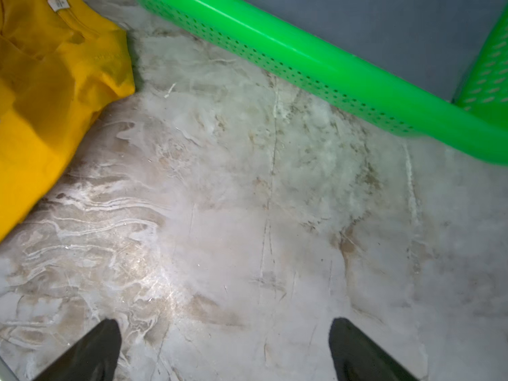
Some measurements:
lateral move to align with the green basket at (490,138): right: 0.129 m
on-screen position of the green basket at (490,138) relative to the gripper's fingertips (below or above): above
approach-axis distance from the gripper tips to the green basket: 0.051 m
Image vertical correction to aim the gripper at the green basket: up
